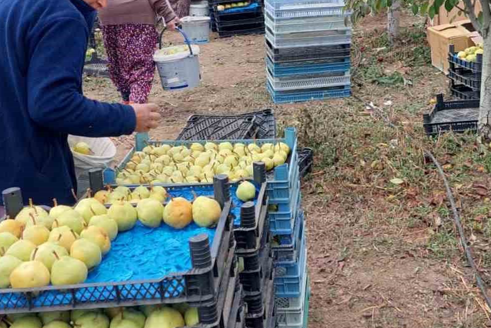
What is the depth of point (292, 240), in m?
3.357
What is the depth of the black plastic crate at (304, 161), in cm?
581.2
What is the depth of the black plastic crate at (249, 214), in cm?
258.2
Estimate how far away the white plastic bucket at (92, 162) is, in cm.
379.5
